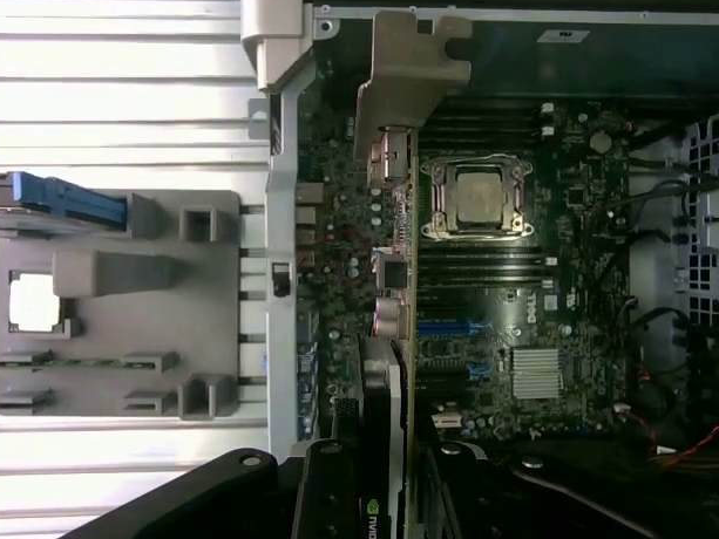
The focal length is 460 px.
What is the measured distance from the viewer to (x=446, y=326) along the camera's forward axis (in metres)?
0.42

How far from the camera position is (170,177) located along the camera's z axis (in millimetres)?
430

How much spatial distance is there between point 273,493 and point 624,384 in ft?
1.39

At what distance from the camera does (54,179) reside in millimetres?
293

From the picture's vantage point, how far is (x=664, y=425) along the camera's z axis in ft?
1.35

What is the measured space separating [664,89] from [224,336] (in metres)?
0.45

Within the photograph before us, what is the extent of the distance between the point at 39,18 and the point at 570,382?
59.6 cm

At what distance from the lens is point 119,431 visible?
428mm

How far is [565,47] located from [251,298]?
0.33 metres

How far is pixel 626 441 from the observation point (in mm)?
408

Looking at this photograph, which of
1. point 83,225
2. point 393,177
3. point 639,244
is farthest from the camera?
point 639,244

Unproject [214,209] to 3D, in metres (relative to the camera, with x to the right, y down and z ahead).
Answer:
(-0.122, -0.051, 0.387)

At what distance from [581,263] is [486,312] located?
0.323 ft

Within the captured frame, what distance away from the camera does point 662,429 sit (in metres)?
0.41

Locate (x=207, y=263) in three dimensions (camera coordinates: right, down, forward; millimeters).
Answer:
(-141, -6, 426)

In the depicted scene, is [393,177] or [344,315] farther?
[344,315]

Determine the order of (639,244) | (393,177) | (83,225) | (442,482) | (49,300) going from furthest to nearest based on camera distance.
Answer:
1. (639,244)
2. (49,300)
3. (83,225)
4. (393,177)
5. (442,482)

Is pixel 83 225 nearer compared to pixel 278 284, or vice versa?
pixel 278 284

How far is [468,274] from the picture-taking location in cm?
41.5

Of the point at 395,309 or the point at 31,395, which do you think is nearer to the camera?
the point at 395,309

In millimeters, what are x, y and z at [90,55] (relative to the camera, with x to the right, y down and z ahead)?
(-250, -199, 427)

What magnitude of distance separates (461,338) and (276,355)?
209 millimetres

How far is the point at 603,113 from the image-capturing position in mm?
420
